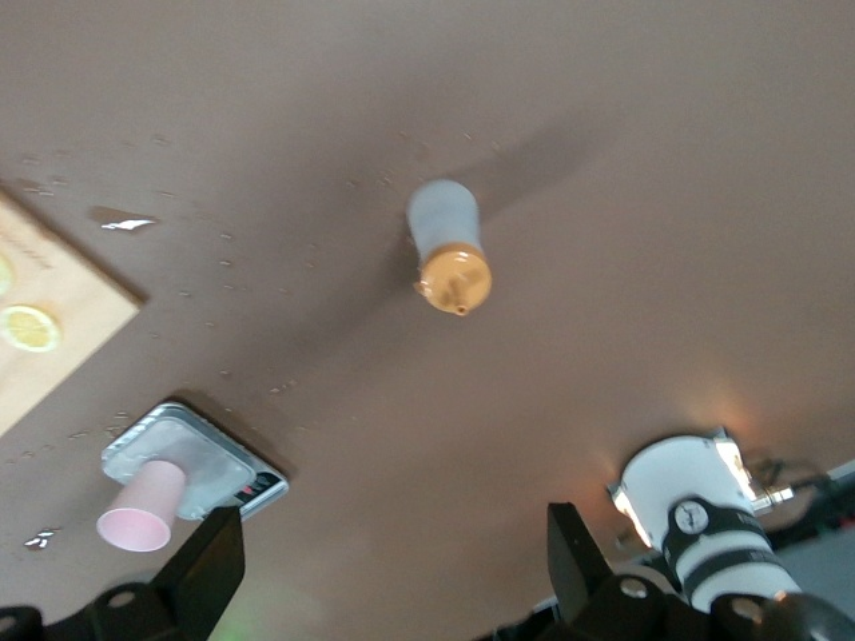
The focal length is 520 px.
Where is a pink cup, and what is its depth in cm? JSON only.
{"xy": [135, 524], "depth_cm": 57.3}
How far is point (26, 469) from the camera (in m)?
0.693
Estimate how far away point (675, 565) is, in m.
0.615
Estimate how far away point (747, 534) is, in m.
0.604
